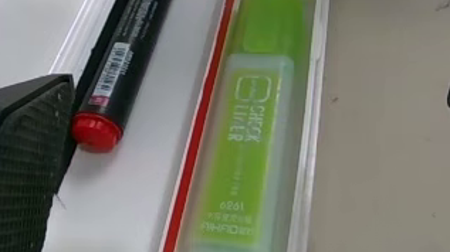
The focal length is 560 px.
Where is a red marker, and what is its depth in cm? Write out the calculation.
Position in the image: (136, 33)
Edges: (116, 29), (155, 43)
Size in pixels = √((155 - 116)² + (43 - 29)²) = 41 px
Actual size ≈ 1.6 cm
Distance = focal length × actual size / size in pixels = 560 × 1.6 / 41 = 21.9 cm
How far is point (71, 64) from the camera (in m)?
0.201
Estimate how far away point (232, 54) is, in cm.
20.9
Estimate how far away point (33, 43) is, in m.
0.193
